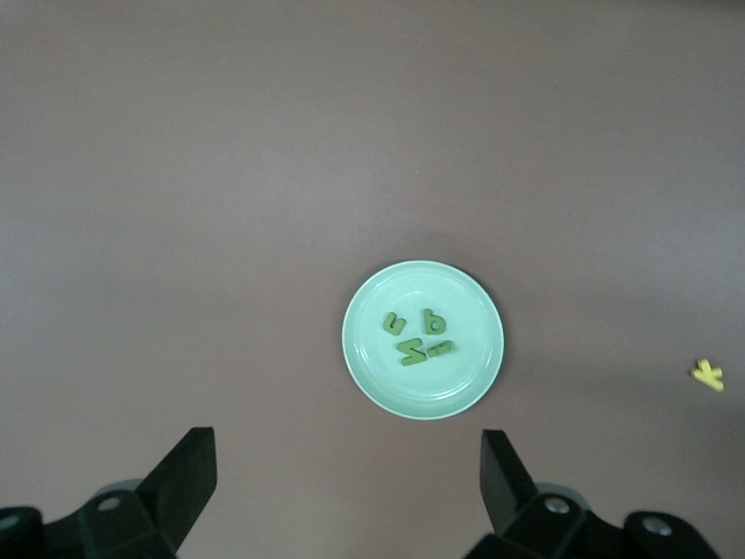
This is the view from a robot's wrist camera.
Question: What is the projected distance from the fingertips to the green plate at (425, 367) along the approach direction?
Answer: Close to 41 cm.

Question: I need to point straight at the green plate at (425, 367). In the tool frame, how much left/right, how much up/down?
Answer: Move the gripper 7 cm to the right and 8 cm down.

